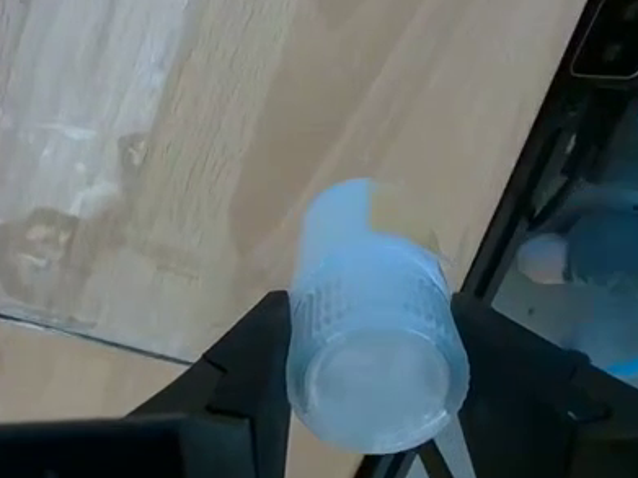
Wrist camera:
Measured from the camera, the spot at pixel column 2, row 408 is 260 mm away.
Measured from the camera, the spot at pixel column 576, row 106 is 232 mm away.
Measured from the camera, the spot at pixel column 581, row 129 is 234 mm away.
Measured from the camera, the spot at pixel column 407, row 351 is 85 mm away.
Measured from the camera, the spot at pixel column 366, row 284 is 93 mm away.
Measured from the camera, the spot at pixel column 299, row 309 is 98 mm away.
